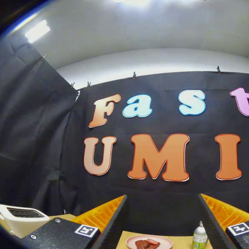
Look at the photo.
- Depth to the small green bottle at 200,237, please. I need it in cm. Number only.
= 25.8
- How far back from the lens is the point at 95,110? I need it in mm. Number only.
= 1293
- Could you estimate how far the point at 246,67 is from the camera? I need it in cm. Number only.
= 110.2
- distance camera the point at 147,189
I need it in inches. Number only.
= 28.1
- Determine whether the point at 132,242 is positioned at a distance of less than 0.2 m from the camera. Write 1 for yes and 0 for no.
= 0
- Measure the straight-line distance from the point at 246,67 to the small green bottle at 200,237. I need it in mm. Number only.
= 2020
